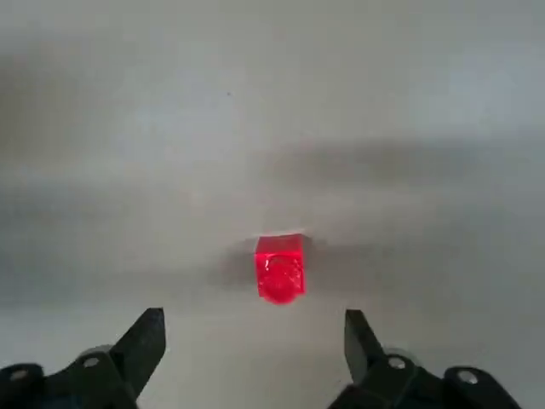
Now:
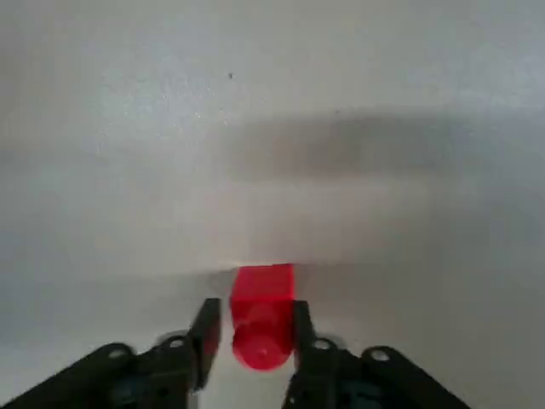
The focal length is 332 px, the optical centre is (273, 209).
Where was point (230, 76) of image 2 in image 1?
[230, 88]
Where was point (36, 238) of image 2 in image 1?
[85, 212]
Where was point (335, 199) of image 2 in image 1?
[310, 177]
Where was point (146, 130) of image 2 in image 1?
[169, 129]
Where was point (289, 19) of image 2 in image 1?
[272, 47]
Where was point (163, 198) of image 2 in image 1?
[181, 179]
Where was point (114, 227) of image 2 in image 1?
[144, 202]
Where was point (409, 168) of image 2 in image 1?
[363, 152]
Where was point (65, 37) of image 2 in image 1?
[112, 64]
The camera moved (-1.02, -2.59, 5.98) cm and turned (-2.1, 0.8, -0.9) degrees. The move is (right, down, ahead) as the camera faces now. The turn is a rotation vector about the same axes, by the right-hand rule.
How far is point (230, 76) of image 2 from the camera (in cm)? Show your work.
In image 1: (230, 88)
Lens distortion: small
Without the rotation = (230, 88) rotated by (2.1, -0.8, 0.9) degrees = (227, 73)
Shift in x = 227 - 230 = -3 px, too small to triangulate
Depth by eye ≈ 16.6 cm
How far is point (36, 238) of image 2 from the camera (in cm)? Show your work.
In image 1: (85, 212)
Lens distortion: small
Without the rotation = (85, 212) rotated by (2.1, -0.8, 0.9) degrees = (79, 197)
Shift in x = 79 - 36 = 43 px
Pixels from centre = 79 - 273 = -194 px
Depth = (focal length · move right - pixels from centre · move ahead) / shift = (332 · (-1.02) - (-194) · 5.98) / 43 = (-338.64 - (-1160.12)) / 43 = 821.48 / 43 = 19.1 cm
